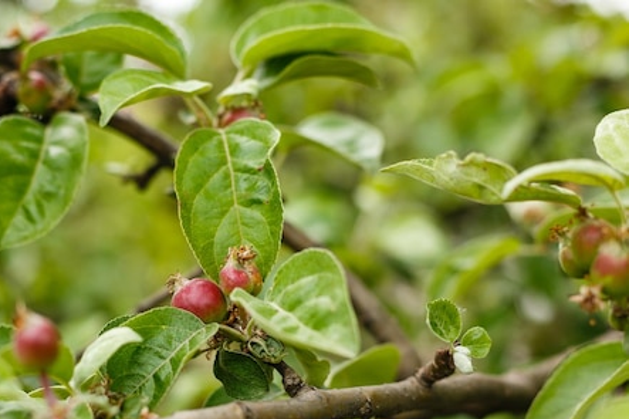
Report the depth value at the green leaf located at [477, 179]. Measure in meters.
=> about 0.429 meters
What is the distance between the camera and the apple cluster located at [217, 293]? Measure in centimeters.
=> about 43.0 centimeters
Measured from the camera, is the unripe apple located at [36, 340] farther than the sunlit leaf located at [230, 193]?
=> no
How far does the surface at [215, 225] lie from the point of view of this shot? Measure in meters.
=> about 0.448 meters
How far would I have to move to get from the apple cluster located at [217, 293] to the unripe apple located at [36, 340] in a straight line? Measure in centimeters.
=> about 8.2 centimeters
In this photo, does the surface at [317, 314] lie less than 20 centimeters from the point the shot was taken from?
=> no
